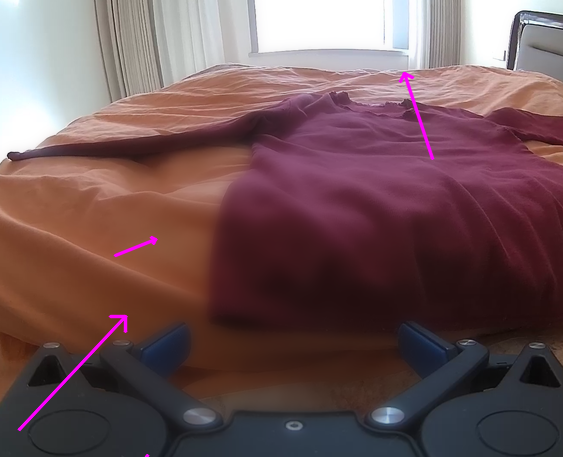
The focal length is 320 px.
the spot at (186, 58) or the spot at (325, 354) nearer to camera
the spot at (325, 354)
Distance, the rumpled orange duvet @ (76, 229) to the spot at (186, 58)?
approx. 277.3 centimetres
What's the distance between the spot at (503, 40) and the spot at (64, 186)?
approx. 268.5 centimetres
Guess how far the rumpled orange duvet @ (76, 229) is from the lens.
approx. 24.4 centimetres
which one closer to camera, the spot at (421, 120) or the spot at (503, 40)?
the spot at (421, 120)
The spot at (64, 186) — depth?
approx. 27.7 centimetres
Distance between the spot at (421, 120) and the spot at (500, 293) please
approx. 40.0 centimetres
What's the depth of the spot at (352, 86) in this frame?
approx. 72.7 centimetres
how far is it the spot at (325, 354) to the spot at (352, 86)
approx. 68.6 centimetres
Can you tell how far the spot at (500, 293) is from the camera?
approx. 18.9 centimetres
